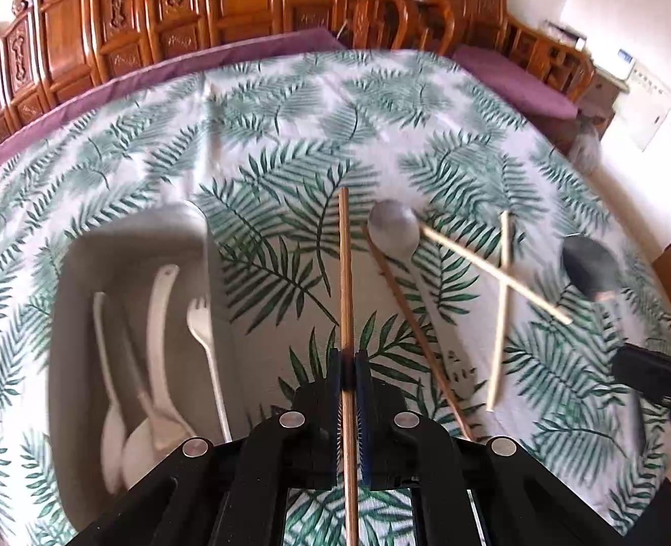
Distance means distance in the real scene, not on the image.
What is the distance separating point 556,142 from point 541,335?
1099 millimetres

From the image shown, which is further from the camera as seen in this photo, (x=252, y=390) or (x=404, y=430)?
(x=252, y=390)

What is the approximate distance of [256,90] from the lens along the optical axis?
391 mm

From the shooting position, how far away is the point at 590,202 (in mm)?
317

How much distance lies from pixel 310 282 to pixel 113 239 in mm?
157

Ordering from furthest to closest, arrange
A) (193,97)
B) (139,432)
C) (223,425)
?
1. (193,97)
2. (139,432)
3. (223,425)

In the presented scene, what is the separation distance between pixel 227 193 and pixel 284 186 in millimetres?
53

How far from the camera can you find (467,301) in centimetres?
22.5

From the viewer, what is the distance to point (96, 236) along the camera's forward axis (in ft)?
0.59

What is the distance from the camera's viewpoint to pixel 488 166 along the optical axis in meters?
0.32

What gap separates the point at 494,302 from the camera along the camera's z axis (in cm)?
22.6

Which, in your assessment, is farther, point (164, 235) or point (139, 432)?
point (164, 235)

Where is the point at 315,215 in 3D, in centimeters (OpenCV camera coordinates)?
(-1.7, -4.9, 26.1)

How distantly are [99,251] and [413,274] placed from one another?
245mm

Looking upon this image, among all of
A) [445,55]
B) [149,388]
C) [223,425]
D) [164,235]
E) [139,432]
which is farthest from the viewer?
[445,55]

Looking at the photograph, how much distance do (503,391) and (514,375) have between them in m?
0.02

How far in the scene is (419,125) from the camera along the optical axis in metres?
0.35

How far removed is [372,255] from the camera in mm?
243

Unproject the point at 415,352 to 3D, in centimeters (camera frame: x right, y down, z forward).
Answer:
(5.4, 5.4, 20.3)

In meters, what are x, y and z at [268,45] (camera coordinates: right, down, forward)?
(-0.224, -0.728, 0.793)

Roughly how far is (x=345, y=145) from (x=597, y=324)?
1.048 feet

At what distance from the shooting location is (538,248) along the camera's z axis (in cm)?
26.0

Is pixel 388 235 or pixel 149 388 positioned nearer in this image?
pixel 149 388
